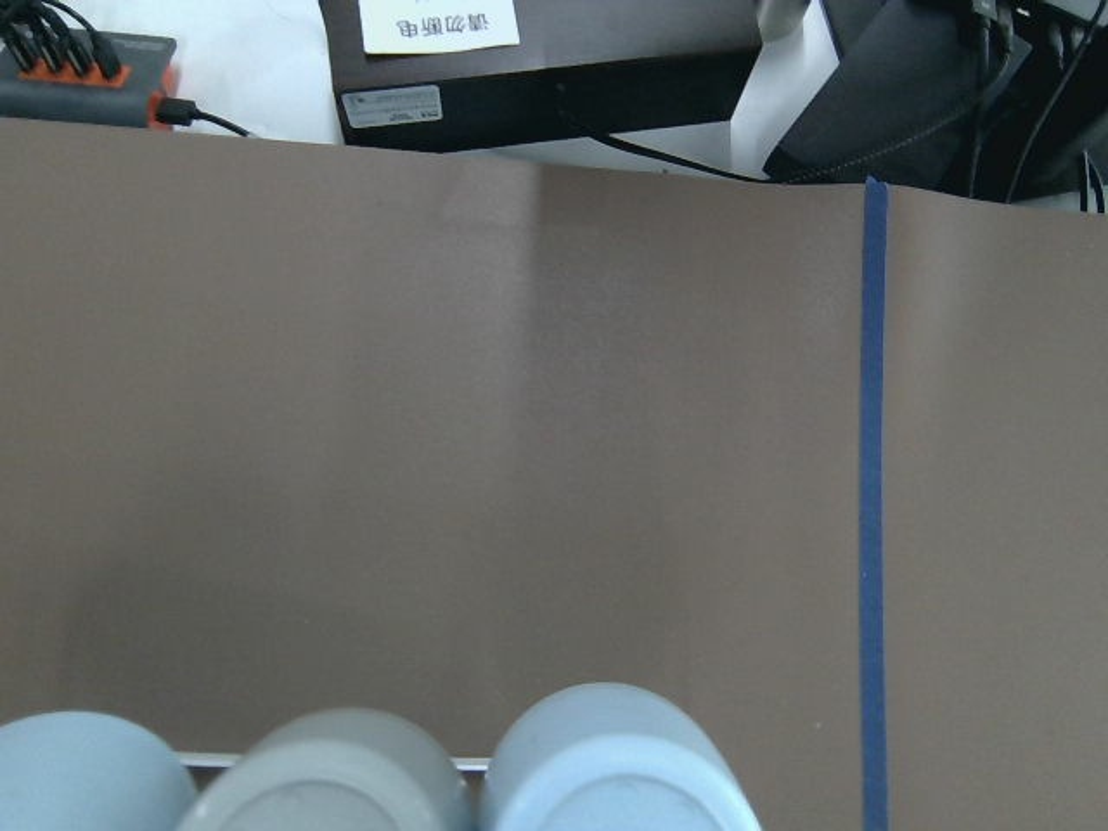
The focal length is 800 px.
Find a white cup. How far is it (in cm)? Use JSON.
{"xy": [601, 757], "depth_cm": 15.9}
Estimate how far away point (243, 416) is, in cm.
33.0
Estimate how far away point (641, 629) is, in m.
0.318
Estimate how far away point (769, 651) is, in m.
0.318
